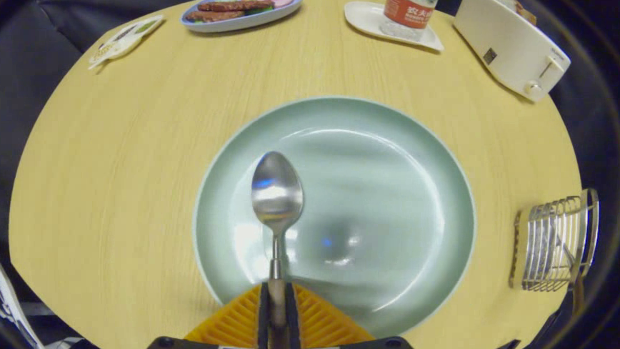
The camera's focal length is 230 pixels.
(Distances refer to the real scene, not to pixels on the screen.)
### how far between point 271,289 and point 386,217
10.1 centimeters

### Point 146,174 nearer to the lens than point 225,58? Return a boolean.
true

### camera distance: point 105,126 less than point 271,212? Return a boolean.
false

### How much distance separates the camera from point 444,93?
22.2 centimeters

